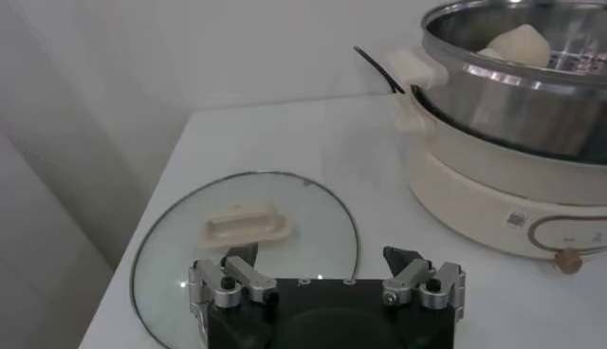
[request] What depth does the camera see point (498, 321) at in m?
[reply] 0.318 m
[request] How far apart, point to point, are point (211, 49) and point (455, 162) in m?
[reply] 0.496 m
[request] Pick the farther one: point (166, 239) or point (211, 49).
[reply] point (211, 49)
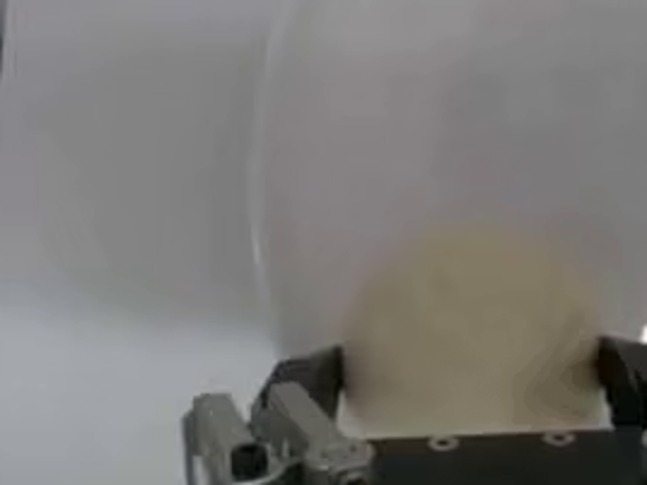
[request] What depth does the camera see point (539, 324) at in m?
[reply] 0.220 m
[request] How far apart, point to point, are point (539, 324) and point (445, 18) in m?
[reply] 0.099 m
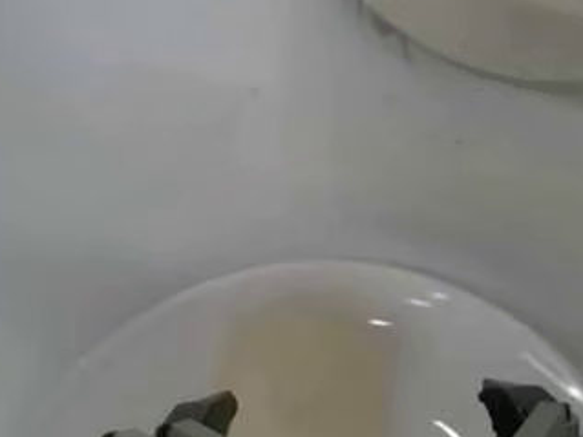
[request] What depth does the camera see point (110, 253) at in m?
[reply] 0.309 m
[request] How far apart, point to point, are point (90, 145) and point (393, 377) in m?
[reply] 0.195 m
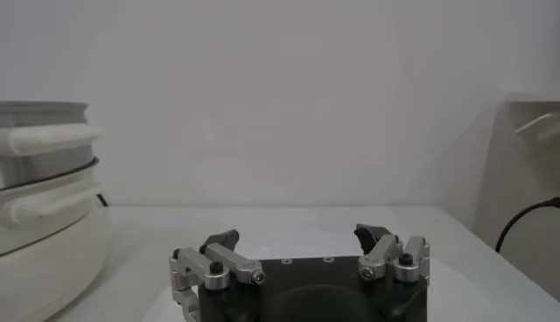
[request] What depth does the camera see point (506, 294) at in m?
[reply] 0.309 m
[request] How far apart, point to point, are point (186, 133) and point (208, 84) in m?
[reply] 0.109 m
